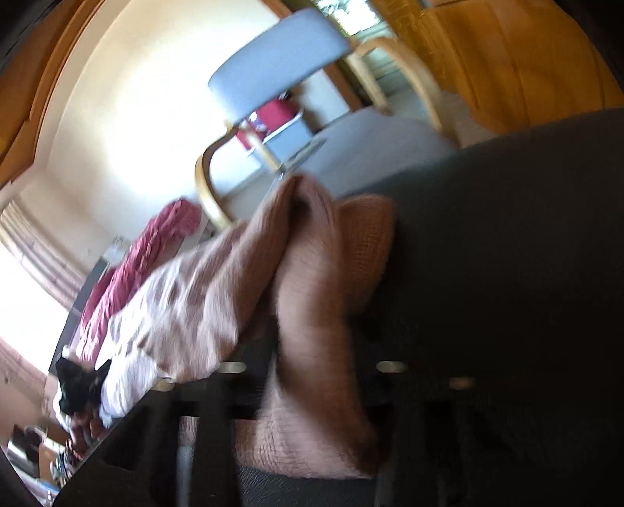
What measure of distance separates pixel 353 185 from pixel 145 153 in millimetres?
2909

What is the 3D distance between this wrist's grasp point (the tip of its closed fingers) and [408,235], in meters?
0.084

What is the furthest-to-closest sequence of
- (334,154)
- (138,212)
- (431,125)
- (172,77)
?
1. (138,212)
2. (172,77)
3. (334,154)
4. (431,125)

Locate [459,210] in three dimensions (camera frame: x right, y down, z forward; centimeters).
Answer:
(9.9, -3.2, 13.1)

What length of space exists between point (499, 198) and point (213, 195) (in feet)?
1.730

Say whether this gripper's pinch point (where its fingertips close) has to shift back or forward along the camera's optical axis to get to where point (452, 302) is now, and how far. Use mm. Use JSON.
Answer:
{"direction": "back", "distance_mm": 26}

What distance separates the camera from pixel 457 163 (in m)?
0.156

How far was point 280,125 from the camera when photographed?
5.708 feet

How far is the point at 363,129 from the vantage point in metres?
0.508

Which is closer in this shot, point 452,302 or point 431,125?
point 452,302

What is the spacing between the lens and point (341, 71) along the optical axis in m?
1.897

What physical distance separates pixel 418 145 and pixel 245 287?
0.379 metres

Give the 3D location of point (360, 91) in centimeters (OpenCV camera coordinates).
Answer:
(56.8, -182.4, 209.7)

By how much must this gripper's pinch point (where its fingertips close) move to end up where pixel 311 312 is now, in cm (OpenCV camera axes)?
(0.0, -1.4, -3.1)

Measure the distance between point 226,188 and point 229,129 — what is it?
205.8cm

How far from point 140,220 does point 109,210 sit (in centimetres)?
61.7

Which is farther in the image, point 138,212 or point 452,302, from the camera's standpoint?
point 138,212

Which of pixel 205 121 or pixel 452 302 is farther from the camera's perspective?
pixel 205 121

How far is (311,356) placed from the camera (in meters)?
0.086

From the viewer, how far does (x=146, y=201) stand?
8.530 ft

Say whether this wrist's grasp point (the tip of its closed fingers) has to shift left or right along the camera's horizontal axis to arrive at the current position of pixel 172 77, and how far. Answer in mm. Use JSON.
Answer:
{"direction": "left", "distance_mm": 1375}

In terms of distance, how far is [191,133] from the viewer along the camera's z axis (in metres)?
2.085

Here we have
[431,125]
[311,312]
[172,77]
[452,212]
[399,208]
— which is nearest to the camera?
[311,312]

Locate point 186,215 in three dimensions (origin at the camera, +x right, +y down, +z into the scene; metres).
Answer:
(-1.071, -0.380, 1.886)

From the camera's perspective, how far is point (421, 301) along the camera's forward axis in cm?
11.4

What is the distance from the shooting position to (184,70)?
1575mm

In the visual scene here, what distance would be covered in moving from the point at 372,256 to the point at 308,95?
234.9 centimetres
